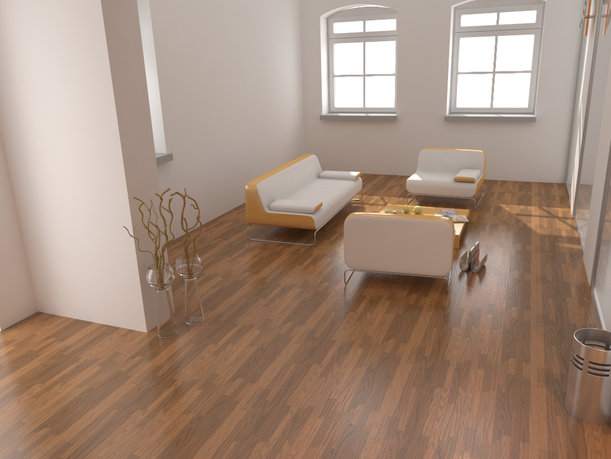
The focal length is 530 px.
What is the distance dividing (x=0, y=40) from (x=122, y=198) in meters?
1.39

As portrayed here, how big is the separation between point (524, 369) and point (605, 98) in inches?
104

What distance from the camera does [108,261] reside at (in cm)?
394

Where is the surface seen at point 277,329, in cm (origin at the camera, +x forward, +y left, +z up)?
(400, 21, -75)

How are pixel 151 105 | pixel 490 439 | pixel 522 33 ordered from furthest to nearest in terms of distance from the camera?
1. pixel 522 33
2. pixel 151 105
3. pixel 490 439

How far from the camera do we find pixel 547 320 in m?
3.99

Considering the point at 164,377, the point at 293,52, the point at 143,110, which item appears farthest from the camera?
the point at 293,52

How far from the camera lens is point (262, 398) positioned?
3.19 metres

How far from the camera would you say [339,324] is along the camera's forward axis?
13.3 feet

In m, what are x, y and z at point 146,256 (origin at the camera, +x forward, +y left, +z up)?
(3.93, 1.18, -0.20)

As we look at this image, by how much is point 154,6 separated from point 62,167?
2.46 meters

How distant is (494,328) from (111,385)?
8.83 feet

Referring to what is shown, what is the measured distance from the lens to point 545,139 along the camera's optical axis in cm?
800

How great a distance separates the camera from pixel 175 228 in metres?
6.11

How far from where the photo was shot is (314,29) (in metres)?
8.83

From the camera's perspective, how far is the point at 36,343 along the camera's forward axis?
391 centimetres

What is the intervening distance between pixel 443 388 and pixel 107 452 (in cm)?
194

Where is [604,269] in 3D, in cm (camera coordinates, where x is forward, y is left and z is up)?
(399, -226, -30)

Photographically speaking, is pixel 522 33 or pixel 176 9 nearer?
pixel 176 9

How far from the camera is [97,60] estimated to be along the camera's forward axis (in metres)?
3.45

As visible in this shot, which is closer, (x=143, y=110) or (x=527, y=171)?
(x=143, y=110)

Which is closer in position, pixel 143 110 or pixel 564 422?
pixel 564 422

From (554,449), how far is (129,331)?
9.72 ft
